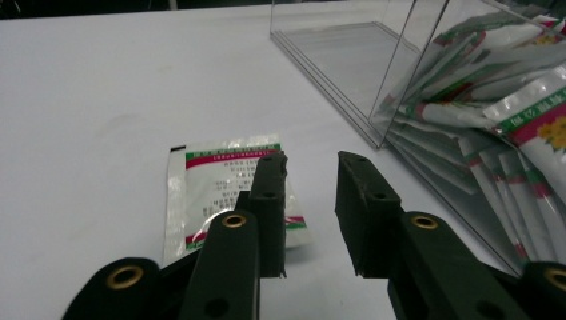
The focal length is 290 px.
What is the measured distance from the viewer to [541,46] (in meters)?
0.146

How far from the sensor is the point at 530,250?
13.7 cm

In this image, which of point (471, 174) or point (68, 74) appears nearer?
point (471, 174)

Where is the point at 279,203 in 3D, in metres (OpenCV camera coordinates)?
(-0.001, 0.011, 0.075)

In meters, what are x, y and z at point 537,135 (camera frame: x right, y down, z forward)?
(0.110, -0.010, 0.123)

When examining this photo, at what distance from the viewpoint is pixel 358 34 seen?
0.332m

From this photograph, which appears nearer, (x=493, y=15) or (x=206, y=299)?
(x=206, y=299)

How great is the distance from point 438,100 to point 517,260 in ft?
0.307

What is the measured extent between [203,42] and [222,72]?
5.8 centimetres

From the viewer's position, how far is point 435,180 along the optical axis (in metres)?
0.176

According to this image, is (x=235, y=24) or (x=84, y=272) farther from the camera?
(x=235, y=24)

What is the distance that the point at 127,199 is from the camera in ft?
0.502

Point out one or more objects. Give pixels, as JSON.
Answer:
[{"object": "clear box", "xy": [402, 74]}]

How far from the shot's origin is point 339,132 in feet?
0.691

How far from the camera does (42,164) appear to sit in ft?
0.529

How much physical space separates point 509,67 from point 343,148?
100 mm

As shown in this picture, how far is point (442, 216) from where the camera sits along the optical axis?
169 millimetres
